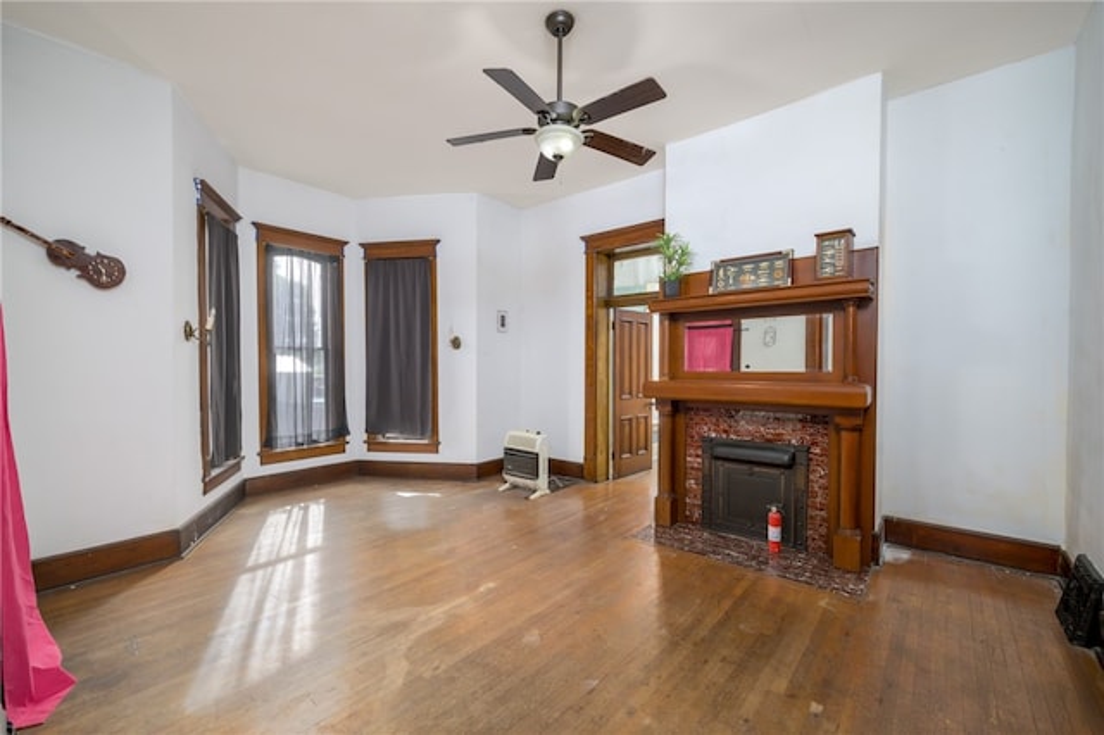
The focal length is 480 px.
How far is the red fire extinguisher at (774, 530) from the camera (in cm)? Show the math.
Edge pixels: (774, 505), (774, 555)
True size ~ 34.9 cm
Size in the image = 555 - 505 = 50 px
Depth = focal length * true size / size in the image = 480 * 34.9 / 50 = 335.0 cm
